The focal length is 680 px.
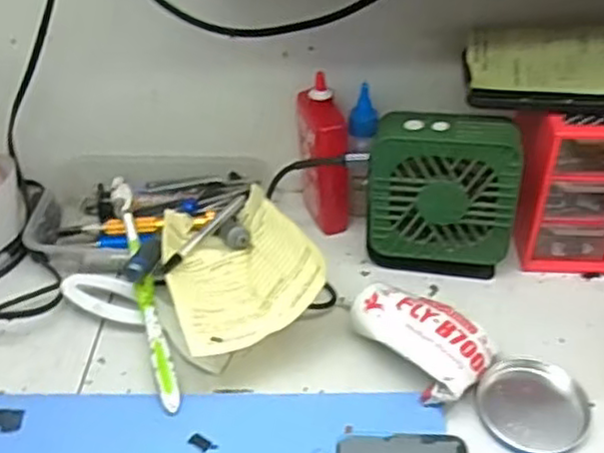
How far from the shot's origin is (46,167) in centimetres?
55.1

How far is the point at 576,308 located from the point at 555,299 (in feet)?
0.050

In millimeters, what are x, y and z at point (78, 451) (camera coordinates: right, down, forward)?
(-126, 127, 388)

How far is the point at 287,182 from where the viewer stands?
58.1 centimetres

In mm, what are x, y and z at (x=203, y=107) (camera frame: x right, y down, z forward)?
(-77, -93, 533)

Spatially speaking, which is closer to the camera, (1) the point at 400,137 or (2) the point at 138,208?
(1) the point at 400,137

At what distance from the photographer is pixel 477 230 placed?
1.523 feet

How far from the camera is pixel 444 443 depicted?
0.383 metres

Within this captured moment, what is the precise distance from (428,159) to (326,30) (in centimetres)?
12.9

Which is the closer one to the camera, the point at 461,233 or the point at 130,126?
the point at 461,233

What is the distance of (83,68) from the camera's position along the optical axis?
1.721ft

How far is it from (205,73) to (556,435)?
0.351 metres

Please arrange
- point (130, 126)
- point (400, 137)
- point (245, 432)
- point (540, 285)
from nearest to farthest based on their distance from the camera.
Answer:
point (245, 432) < point (400, 137) < point (540, 285) < point (130, 126)

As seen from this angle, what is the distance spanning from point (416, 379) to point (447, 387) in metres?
0.037

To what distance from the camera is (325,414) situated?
15.96 inches

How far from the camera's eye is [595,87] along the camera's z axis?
0.434 m

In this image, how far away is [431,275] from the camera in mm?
496

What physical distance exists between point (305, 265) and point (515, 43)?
21.1cm

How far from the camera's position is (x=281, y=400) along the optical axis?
41.8 centimetres

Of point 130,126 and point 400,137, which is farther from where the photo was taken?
point 130,126

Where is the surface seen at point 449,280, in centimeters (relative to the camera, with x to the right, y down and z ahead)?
(10.7, 4.0, 49.3)

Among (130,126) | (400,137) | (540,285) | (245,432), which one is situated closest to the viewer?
(245,432)

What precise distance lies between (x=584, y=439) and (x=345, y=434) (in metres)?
0.138
